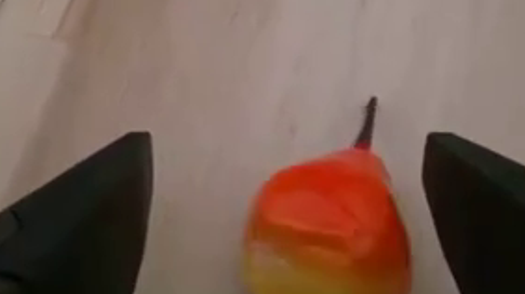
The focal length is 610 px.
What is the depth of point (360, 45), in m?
0.142
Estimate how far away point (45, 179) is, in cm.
12.9
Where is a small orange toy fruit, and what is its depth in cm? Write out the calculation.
Location: (326, 233)
Edge pixels: (244, 246), (396, 211)
Size in the image = sqrt((396 - 244)^2 + (246 - 211)^2) = 156 px
Actual size ≈ 2.7 cm
Distance from the camera = focal length * actual size / size in the image = 610 * 2.7 / 156 = 10.6 cm
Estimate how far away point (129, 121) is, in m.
0.135
